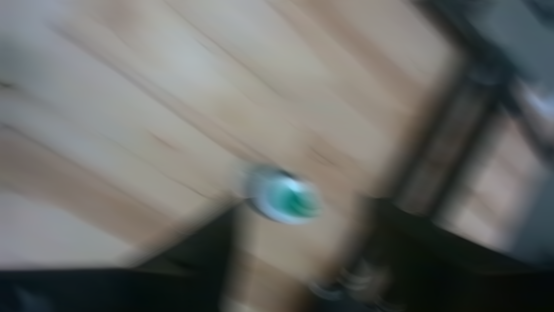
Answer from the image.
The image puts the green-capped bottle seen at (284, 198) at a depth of 0.193 m.
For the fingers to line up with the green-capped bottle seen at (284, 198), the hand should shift 0.006 m left.
